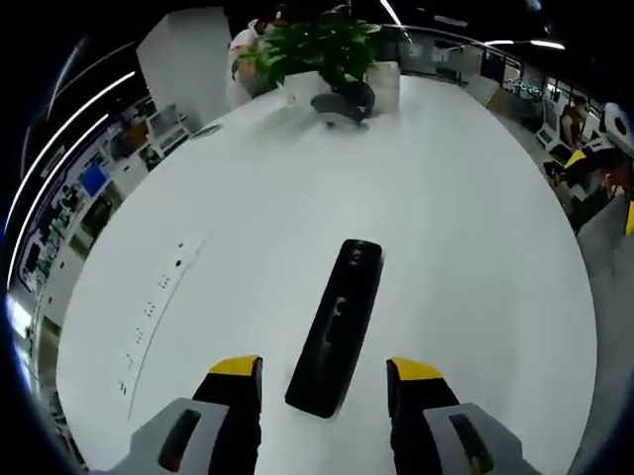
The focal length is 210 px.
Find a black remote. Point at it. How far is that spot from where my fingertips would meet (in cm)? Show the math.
Where the fingertips would meet: at (323, 334), depth ≈ 12.4 cm
Black remote: at (318, 388), depth ≈ 13.0 cm
Ahead = object depth - fingertip depth = 13.0 - 12.4 = 0.6 cm
Right of the fingertips ≈ -0.4 cm
Down from the fingertips ≈ 4.8 cm
Straight-line distance = √(ahead² + right² + down²) = √(0.6² + (-0.4)² + 4.8²) = 4.9 cm
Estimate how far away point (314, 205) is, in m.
0.256
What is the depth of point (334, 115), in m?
0.339
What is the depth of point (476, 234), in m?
0.198
